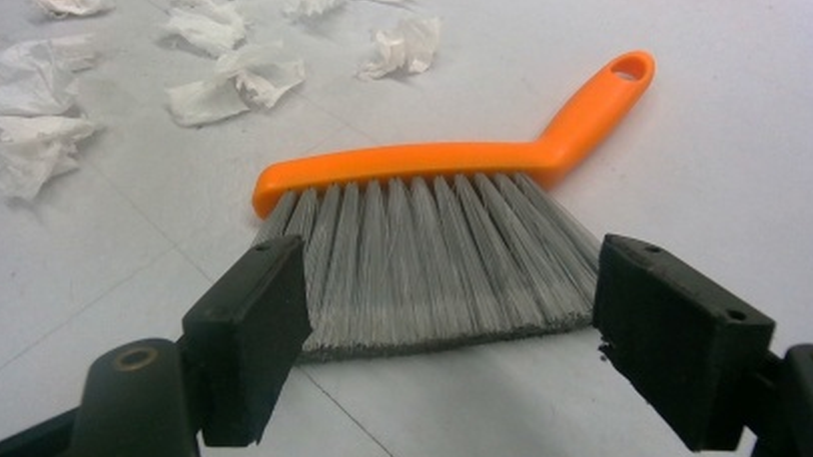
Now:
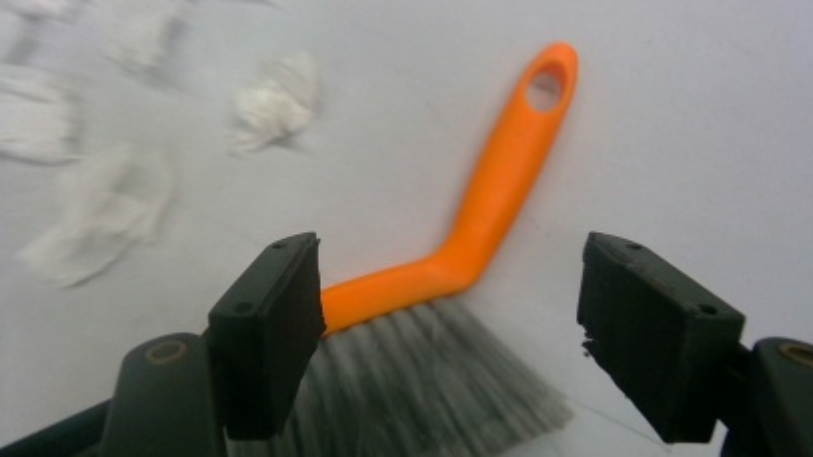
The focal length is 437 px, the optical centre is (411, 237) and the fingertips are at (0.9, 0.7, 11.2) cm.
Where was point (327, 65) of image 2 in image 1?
[445, 45]
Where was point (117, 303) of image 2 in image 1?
[221, 144]
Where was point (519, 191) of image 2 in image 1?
[600, 126]
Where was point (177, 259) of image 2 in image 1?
[284, 127]
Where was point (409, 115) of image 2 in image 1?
[506, 82]
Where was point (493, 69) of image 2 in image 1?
[582, 68]
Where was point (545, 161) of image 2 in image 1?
[624, 118]
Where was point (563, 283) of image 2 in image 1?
[634, 217]
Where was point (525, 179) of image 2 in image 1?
[606, 120]
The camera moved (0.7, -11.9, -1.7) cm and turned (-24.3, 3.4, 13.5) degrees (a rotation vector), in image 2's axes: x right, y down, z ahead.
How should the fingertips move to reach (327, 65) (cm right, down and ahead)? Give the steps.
Same point in image 1: (445, 45)
Lens distortion: small
Without the rotation = (445, 45) rotated by (24.3, -3.4, -13.5) degrees = (336, -247)
Shift in y = -247 − 65 = -312 px
Pixels from centre = -247 − 237 = -484 px
Depth = (focal length × move down − pixels from centre × move ahead) / shift = (437 × (-11.9) − (-484) × (-1.7)) / (-312) = (-5200.3 − 822.8) / (-312) = -6023.1 / (-312) = 19.3 cm
Right of the camera = (x − centre x) × depth / focal length = (327 − 411) × 19.3 / 437 = -3.7 cm
Down from the camera = (y − centre y) × depth / focal length = (65 − 237) × 19.3 / 437 = -7.6 cm
Offset = (right, down, depth) − fingertips = (-3.7, -7.6, 19.3) − (0.9, 0.7, 11.2) = (-4.6, -8.3, 8.1) cm
Between the fingers? no
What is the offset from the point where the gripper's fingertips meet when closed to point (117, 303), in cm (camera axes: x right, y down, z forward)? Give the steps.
Same point in image 1: (221, 144)
Lens distortion: small
Without the rotation = (221, 144) rotated by (24.3, -3.4, -13.5) degrees = (105, -22)
Shift in y = -22 − 303 = -325 px
Pixels from centre = -22 − 237 = -259 px
Depth = (focal length × move down − pixels from centre × move ahead) / shift = (437 × (-11.9) − (-259) × (-1.7)) / (-325) = (-5200.3 − 440.3) / (-325) = -5640.6 / (-325) = 17.4 cm
Right of the camera ≈ -11.9 cm
Down from the camera ≈ 2.6 cm
Offset = (right, down, depth) − fingertips = (-11.9, 2.6, 17.4) − (0.9, 0.7, 11.2) = (-12.8, 1.9, 6.2) cm
Between the fingers? no
